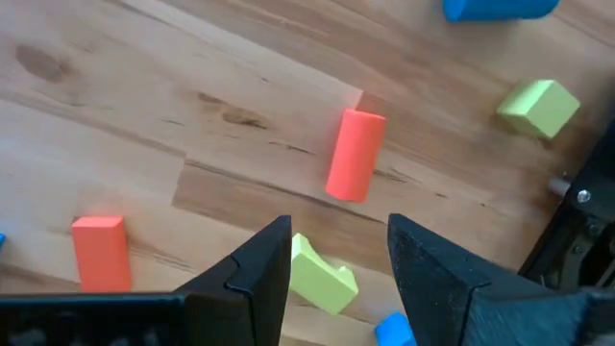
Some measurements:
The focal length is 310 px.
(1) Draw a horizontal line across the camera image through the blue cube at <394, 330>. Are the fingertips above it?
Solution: Yes.
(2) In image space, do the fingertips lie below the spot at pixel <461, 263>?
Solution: No.
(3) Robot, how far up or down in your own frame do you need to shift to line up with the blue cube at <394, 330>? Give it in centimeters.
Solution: Roughly 16.9 centimetres down.
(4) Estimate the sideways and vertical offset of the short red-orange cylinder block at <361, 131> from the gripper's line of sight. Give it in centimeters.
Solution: Translate 2.2 centimetres to the right and 1.0 centimetres up.
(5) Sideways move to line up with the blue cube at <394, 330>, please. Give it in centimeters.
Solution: Estimate: 6.2 centimetres to the right.
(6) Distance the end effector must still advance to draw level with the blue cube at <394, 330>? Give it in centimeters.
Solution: That'd be 11.2 centimetres.
